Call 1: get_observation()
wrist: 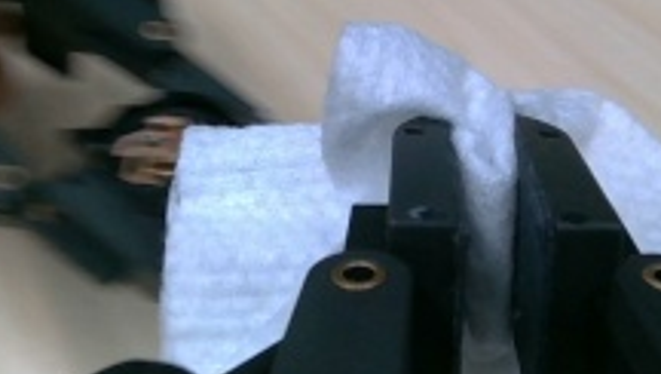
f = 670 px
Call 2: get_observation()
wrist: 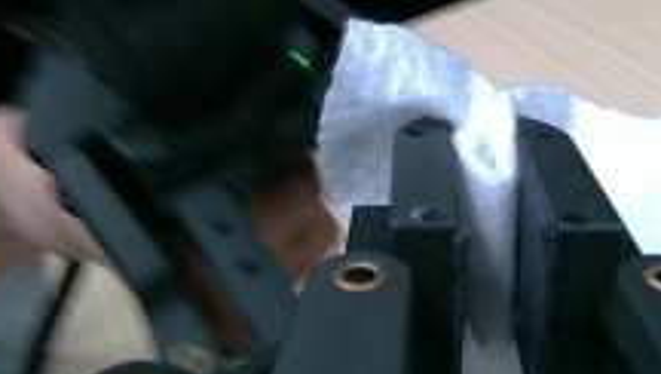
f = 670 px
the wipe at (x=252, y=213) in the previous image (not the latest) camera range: 99 mm.
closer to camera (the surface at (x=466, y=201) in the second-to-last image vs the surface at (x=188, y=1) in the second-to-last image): The surface at (x=466, y=201) in the second-to-last image.
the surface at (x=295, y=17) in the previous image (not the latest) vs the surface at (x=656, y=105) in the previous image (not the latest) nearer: The surface at (x=656, y=105) in the previous image (not the latest).
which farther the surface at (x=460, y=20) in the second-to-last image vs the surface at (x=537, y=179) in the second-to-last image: The surface at (x=460, y=20) in the second-to-last image.
